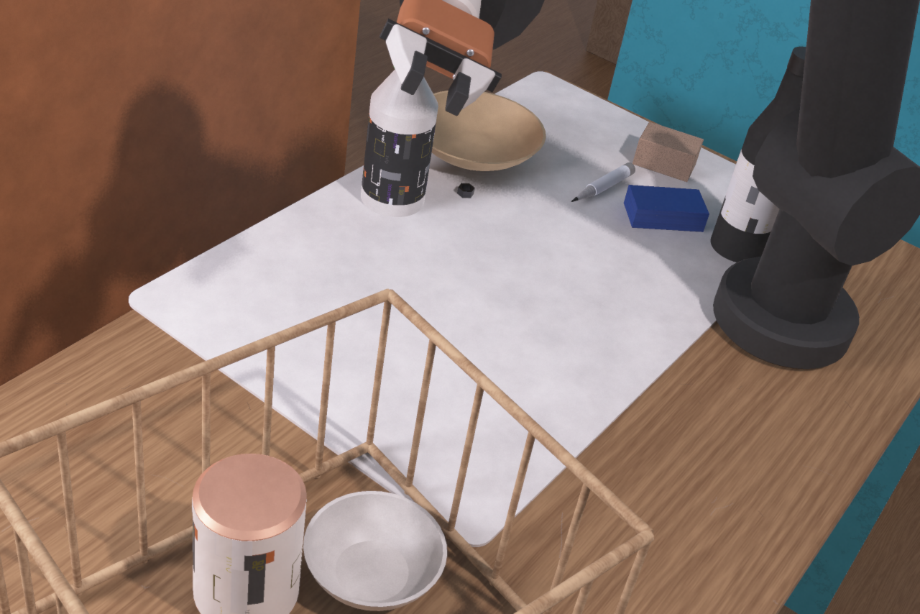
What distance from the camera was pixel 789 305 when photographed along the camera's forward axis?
110.2 centimetres

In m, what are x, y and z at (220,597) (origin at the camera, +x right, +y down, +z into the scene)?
(-0.161, 0.194, 0.783)

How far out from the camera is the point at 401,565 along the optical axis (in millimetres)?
869

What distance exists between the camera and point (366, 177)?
120.1 centimetres

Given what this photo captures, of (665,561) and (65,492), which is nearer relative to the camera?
(65,492)

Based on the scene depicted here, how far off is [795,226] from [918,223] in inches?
22.81

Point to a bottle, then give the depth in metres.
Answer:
[398,148], 1.158 metres

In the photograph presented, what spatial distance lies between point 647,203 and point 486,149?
0.200 m

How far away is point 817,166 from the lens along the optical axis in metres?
1.006

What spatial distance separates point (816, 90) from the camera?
95.6 centimetres

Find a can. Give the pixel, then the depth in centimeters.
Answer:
(248, 535), 74.2 centimeters

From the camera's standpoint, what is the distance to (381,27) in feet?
11.298

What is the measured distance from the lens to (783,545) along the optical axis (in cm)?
94.6

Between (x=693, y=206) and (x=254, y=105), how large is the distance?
2.106 ft

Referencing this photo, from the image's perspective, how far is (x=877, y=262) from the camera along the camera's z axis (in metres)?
1.278

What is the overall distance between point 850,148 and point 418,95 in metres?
0.407

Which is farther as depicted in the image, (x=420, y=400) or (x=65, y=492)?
(x=420, y=400)

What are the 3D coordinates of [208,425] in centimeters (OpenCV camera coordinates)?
(-17.2, 8.1, 79.9)

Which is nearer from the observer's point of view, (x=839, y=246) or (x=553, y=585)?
(x=553, y=585)
